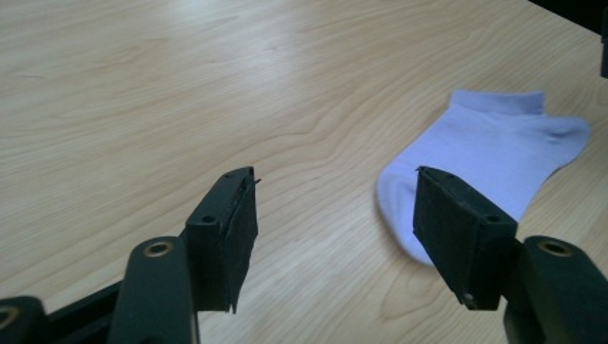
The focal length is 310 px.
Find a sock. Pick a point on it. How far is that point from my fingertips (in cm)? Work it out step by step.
Where the fingertips would meet: pixel (330, 192), depth ≈ 11.4 cm
Sock: pixel (495, 142), depth ≈ 23.0 cm
Forward = object depth − fingertip depth = 23.0 − 11.4 = 11.6 cm
Right of the fingertips ≈ 13.3 cm
Down from the fingertips ≈ -3.0 cm
Total distance = √(forward² + right² + down²) = √(11.6² + 13.3² + (-3.0)²) = 17.9 cm
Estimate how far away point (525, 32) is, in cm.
32.3
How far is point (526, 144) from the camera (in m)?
0.231
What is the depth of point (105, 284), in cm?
15.6
